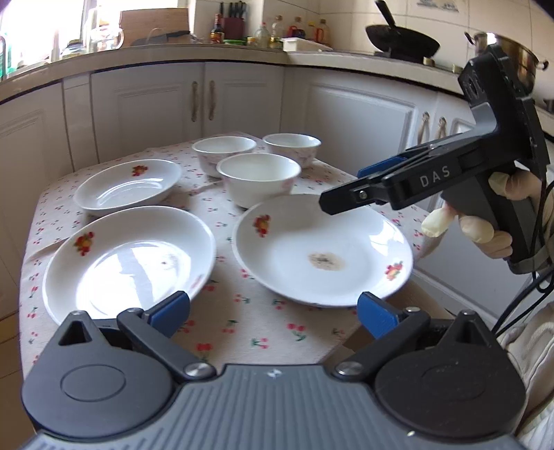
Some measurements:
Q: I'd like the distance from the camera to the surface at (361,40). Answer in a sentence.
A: The camera is 1053 mm from the surface at (361,40).
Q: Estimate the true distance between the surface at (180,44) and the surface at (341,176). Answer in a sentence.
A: That's roughly 616 mm.
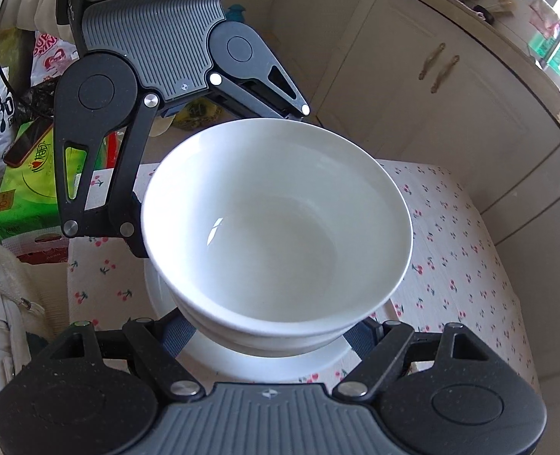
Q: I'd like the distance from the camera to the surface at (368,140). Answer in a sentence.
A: The camera is 935 mm from the surface at (368,140).
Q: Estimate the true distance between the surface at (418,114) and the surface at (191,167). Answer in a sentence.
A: That's roughly 801 mm.
